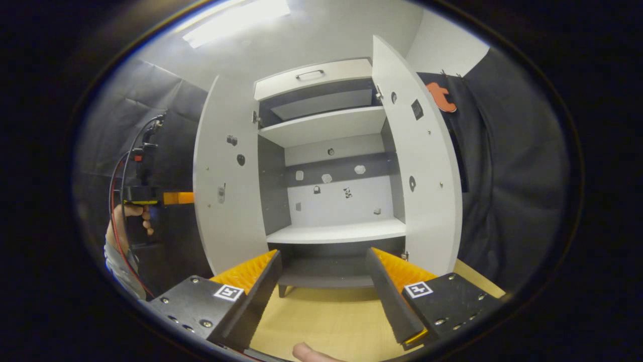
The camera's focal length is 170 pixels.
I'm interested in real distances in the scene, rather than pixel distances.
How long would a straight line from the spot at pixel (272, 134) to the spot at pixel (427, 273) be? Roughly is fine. 0.67 m.
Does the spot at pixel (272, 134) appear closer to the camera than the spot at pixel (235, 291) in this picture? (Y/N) N.
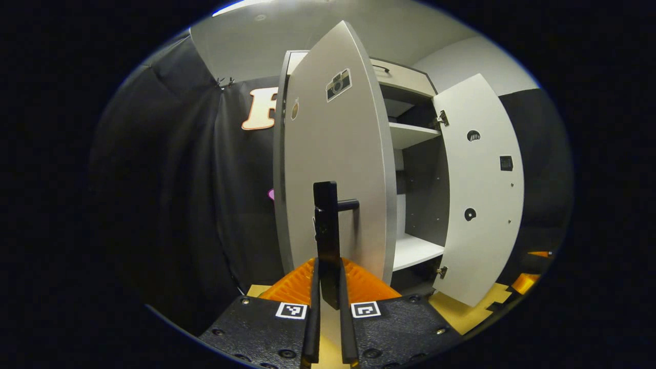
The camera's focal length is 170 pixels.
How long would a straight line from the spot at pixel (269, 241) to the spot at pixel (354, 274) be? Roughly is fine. 0.74 m.
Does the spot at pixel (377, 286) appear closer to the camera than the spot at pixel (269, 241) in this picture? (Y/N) Y.
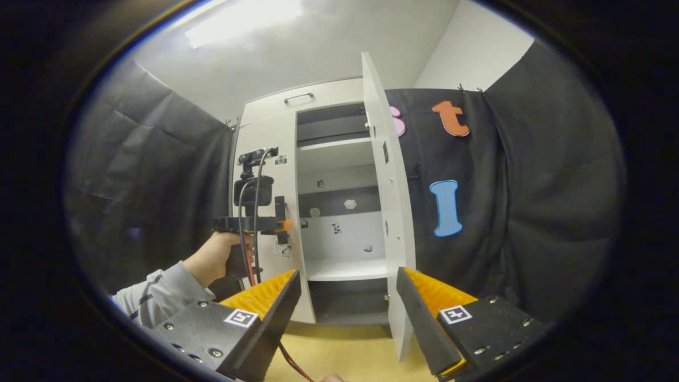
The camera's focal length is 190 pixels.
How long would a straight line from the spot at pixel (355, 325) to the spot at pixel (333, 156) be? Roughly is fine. 0.71 m.
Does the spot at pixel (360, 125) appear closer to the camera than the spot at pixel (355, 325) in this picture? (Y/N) N.
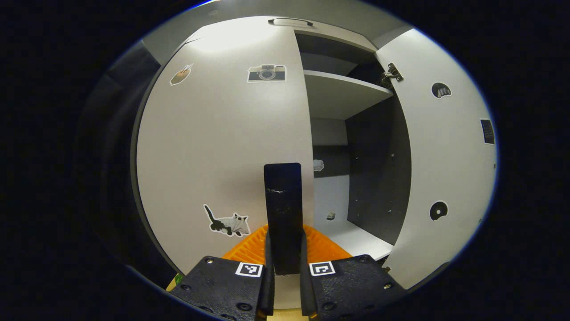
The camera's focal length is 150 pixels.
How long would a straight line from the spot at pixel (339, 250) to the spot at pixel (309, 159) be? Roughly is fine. 0.11 m.
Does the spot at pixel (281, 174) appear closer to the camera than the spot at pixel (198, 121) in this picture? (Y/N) Y.
